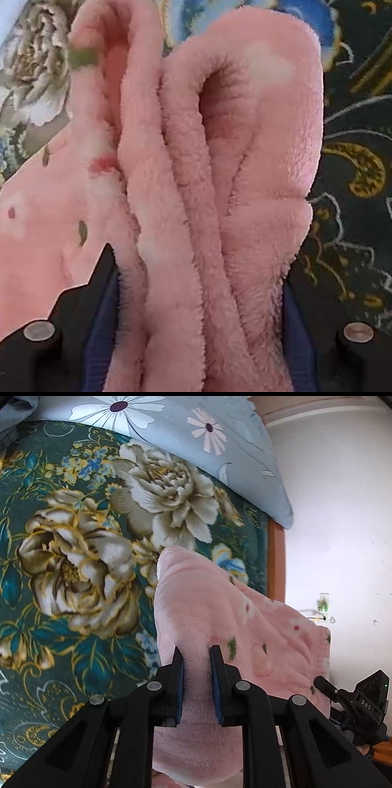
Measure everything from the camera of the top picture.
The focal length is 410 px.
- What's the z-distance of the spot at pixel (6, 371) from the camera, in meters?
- ~0.070 m
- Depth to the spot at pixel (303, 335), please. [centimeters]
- ~8.6 cm
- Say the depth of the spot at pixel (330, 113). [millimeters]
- ~319 mm
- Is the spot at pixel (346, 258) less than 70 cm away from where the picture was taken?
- yes
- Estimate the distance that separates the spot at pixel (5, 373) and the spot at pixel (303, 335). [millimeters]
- ~63 mm
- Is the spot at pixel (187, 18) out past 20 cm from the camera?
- yes
